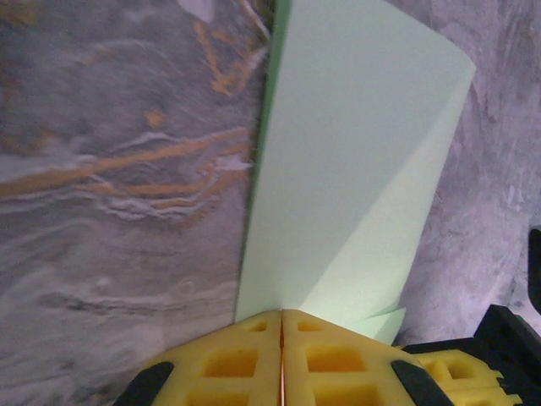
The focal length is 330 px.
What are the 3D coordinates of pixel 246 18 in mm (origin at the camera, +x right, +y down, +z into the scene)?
(-5, -35, 62)

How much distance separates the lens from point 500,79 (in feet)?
0.62

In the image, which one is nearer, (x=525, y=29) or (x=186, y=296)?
(x=186, y=296)

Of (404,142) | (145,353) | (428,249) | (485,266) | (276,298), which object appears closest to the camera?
(145,353)

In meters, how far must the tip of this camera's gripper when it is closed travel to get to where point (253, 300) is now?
0.01

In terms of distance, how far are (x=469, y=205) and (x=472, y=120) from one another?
0.07 metres

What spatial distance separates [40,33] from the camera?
41 mm

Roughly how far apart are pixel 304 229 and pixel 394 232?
5.8 cm

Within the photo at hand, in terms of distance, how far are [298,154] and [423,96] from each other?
66 mm

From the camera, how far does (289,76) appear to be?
0.234ft

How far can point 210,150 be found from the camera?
0.209 ft

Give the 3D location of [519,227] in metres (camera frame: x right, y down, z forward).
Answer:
(0.313, 0.031, 0.420)

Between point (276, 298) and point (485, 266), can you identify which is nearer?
point (276, 298)

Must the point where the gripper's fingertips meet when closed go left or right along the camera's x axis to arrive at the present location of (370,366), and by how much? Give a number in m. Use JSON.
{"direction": "right", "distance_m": 0.016}

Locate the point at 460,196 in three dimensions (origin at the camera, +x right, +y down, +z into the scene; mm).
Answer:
(109, -4, 193)

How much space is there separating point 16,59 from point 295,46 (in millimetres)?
50

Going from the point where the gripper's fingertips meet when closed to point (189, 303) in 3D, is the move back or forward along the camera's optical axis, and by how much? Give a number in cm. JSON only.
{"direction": "back", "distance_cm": 2.3}

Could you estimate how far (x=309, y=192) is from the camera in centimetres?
8.5

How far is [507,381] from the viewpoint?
0.443ft

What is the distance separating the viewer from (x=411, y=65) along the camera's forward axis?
0.10m

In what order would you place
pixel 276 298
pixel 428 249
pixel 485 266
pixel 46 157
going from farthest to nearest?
pixel 485 266 > pixel 428 249 > pixel 276 298 > pixel 46 157

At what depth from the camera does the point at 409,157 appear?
0.400 ft

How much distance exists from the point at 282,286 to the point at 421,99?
81 millimetres

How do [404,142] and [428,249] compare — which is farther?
[428,249]

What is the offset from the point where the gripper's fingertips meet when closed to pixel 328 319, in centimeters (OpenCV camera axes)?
(1.7, 0.4, 2.0)

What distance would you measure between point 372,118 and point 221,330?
7.0 centimetres

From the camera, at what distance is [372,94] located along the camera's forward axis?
3.64 inches
